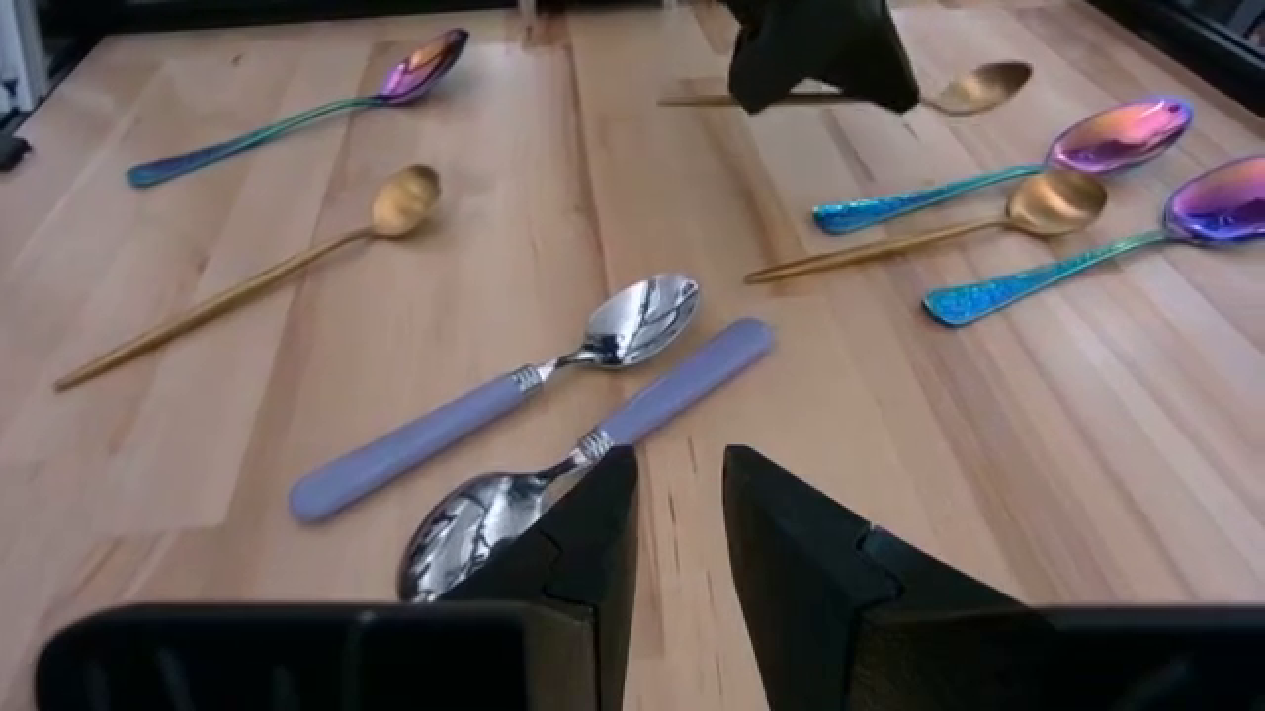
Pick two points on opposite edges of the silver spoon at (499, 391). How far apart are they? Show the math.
Physical size ≈ 16.4 cm
Opposite edges: (290, 496), (698, 292)
Size in pixels = √((698 - 290)² + (496 - 292)²) = 456 px
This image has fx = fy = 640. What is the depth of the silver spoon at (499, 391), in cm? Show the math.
Distance from the camera = focal length · physical size / size in pixels = 640 · 16.4 / 456 = 23.0 cm
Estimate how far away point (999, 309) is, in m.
0.27
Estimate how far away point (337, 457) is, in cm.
23.0
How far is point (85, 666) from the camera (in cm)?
3.5
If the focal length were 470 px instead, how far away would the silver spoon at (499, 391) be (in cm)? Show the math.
Distance from the camera = focal length · physical size / size in pixels = 470 · 16.4 / 456 = 16.9 cm
